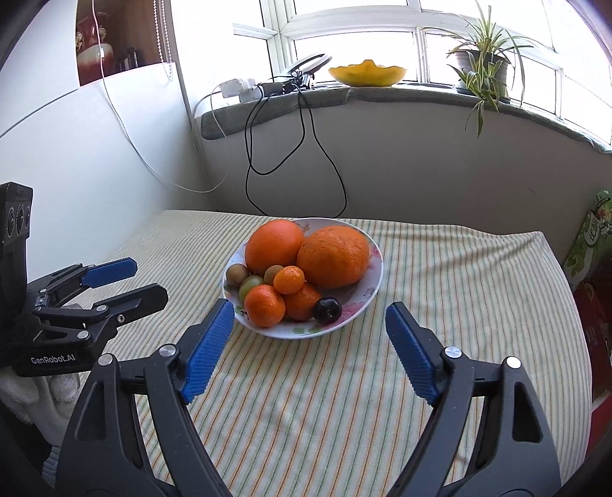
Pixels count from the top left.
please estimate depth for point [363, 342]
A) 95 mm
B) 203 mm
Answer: B
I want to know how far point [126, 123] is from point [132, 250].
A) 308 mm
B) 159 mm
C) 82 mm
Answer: A
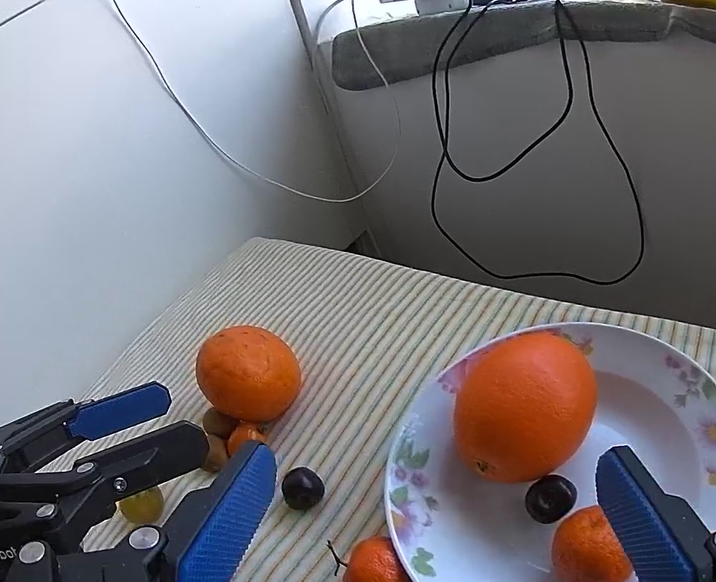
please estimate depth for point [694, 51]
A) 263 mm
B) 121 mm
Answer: A
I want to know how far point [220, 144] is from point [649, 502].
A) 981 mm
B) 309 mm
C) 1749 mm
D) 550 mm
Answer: D
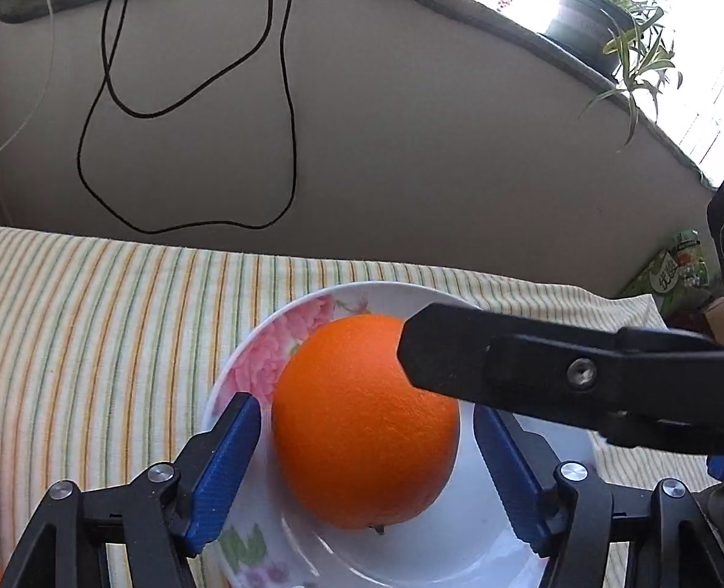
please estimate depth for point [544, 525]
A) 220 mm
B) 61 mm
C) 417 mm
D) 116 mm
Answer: B
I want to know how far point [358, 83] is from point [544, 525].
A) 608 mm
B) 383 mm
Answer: B
